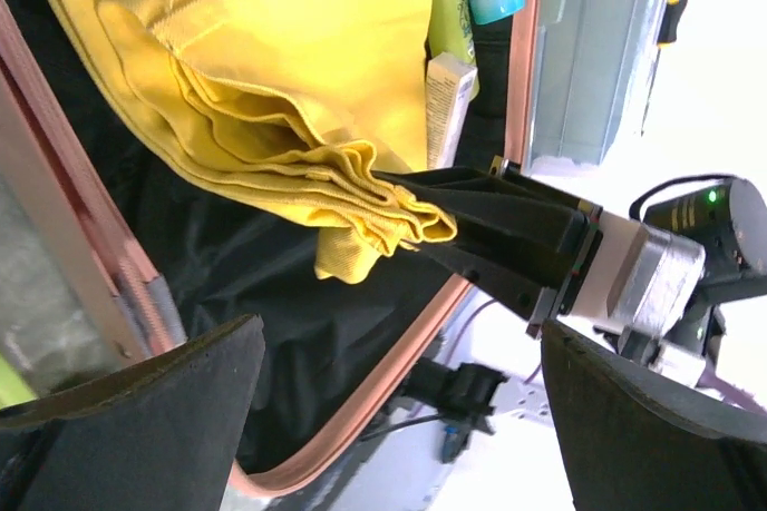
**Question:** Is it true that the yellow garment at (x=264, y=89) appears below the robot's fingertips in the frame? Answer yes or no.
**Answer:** No.

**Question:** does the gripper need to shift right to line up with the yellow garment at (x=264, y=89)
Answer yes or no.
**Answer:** no

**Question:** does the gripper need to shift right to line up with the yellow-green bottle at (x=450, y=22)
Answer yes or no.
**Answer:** yes

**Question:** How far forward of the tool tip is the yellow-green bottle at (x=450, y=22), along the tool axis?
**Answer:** The yellow-green bottle at (x=450, y=22): 34.6 cm.

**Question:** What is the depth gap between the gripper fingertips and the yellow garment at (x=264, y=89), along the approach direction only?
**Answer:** It's 12.4 cm.

